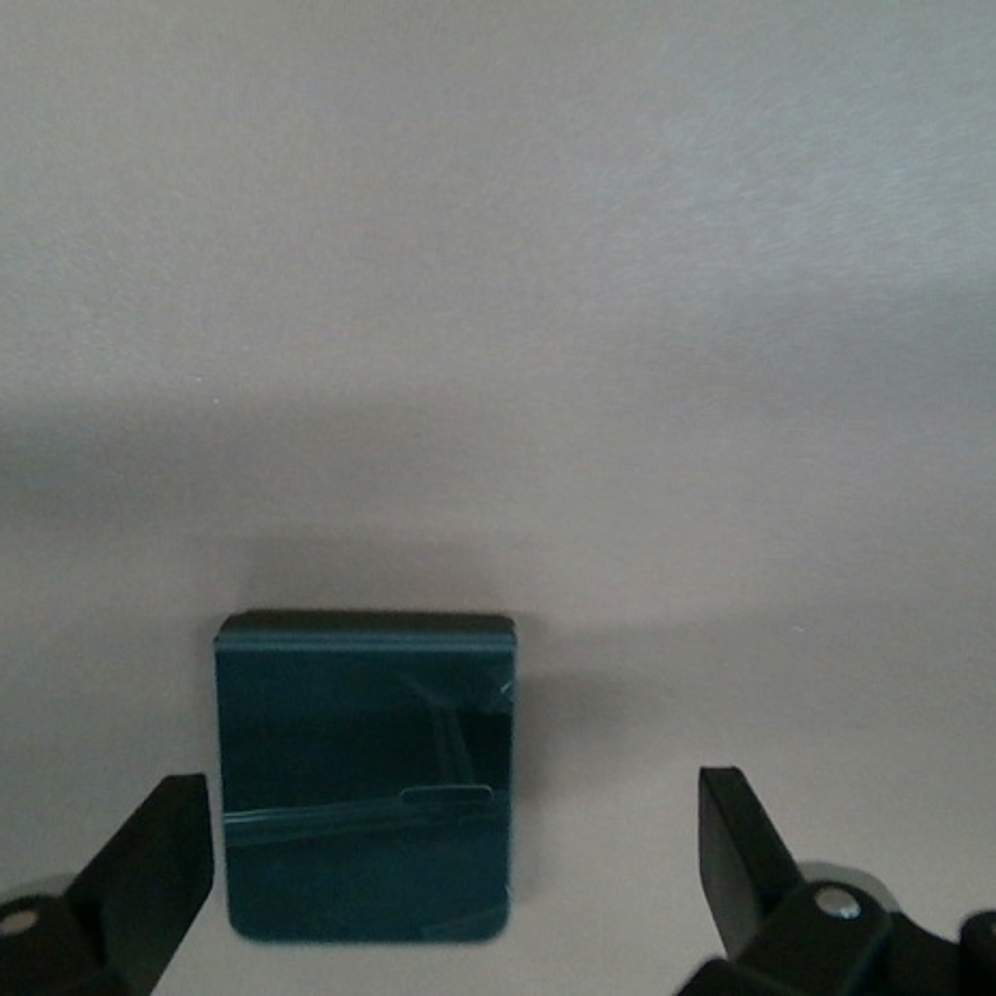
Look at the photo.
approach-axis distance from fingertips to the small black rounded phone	1.2 inches.
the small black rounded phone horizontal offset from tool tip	0.9 inches left.
